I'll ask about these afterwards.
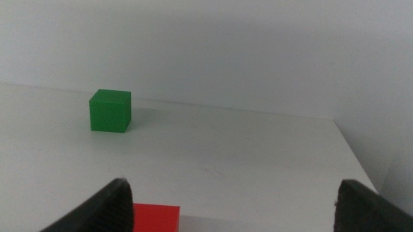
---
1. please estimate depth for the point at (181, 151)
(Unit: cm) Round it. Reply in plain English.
49 centimeters from the camera.
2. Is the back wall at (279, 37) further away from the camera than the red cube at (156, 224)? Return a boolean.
True
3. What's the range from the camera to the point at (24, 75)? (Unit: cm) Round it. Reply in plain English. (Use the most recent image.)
The depth is 67 centimeters.
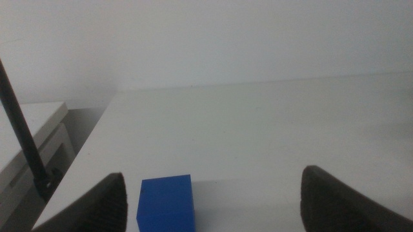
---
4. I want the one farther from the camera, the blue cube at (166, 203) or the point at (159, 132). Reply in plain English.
My answer is the point at (159, 132).
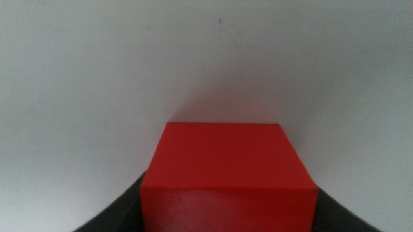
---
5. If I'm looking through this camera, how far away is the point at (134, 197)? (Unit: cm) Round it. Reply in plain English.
It's about 9 centimeters away.
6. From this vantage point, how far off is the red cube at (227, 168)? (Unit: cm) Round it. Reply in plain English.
About 10 centimeters from the camera.
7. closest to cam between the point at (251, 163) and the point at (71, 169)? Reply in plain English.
That would be the point at (251, 163).
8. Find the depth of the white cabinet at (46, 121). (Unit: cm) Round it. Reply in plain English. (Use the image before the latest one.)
The depth is 56 centimeters.
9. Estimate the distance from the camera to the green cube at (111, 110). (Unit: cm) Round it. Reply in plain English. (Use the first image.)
The depth is 52 centimeters.
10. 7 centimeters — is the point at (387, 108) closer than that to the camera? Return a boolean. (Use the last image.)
False
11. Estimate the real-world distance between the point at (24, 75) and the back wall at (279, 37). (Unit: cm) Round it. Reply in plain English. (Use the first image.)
Looks like 49 centimeters.
